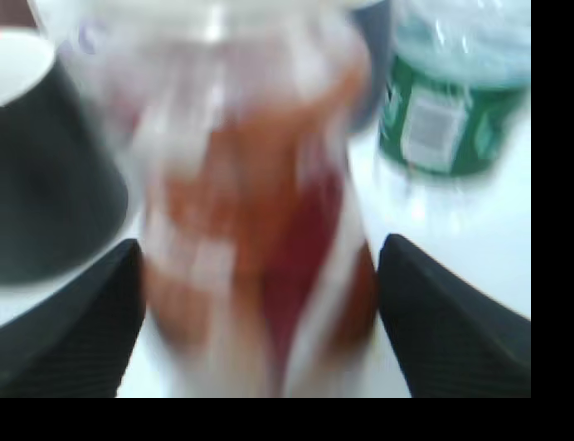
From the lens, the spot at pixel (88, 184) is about 17.8 cm away.
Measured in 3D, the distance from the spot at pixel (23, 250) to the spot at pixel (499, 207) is 22.2 cm.
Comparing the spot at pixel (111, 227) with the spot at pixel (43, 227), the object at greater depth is the spot at pixel (111, 227).
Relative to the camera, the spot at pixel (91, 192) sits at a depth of 18.1 cm.
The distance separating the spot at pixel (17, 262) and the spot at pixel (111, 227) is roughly 4.0 cm.
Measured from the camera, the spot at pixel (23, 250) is 17.1 cm away.
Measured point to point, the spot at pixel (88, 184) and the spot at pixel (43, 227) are 2.4 cm apart.
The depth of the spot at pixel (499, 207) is 20.8 cm.
